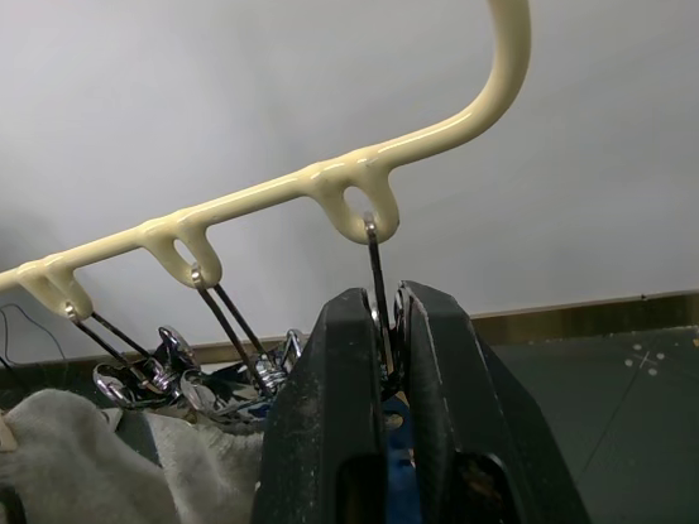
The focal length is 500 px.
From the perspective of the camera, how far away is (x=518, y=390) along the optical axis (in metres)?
0.07

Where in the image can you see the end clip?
(372, 263)

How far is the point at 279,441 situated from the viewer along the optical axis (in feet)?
0.21

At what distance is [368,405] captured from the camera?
0.216 ft

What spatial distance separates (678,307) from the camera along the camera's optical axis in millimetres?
992

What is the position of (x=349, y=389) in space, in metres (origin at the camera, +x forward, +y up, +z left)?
(0.068, -0.017, 0.000)

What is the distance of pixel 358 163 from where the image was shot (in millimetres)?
113

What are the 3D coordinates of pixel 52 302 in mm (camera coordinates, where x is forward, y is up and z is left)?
(154, -13, 95)

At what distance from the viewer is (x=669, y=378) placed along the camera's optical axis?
980 millimetres

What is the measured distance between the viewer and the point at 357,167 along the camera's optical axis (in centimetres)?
11.3

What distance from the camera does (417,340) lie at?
8.4 cm
